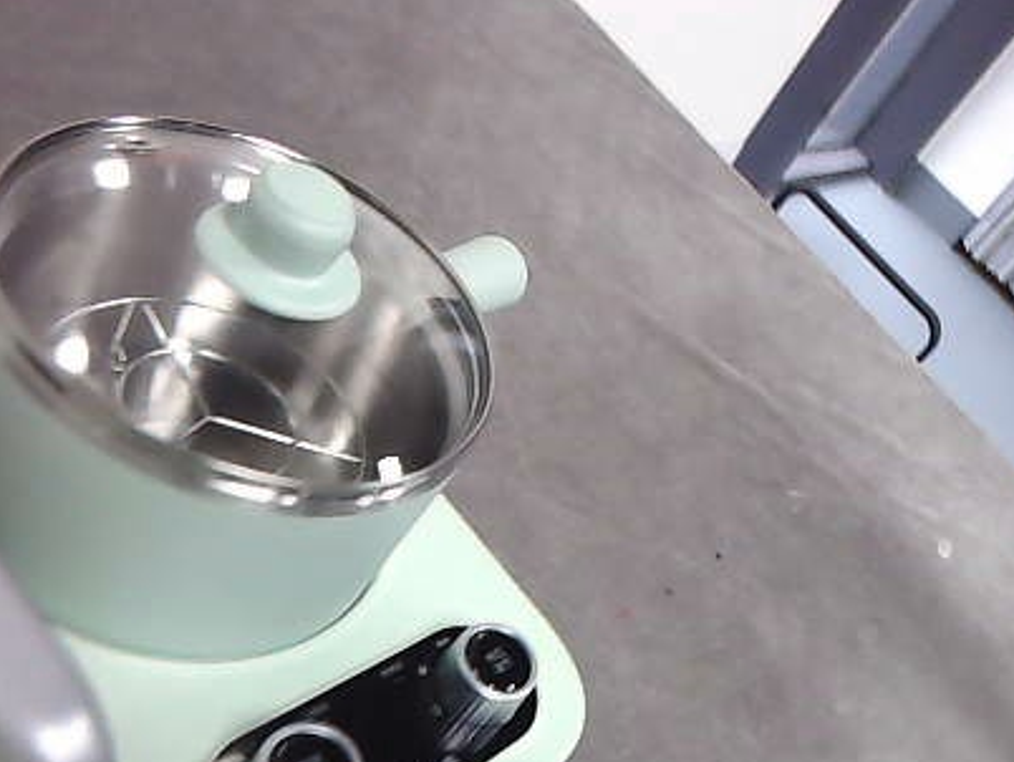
**The mint-green knob at pixel x=278, y=246: how wide?**
1.6 in

**Find the depth of the lid at pixel x=208, y=296.**
13.7 in

**Please estimate how far the lid at pixel x=208, y=296 lies from the mint-green knob at pixel x=278, y=246.**
1.4 in

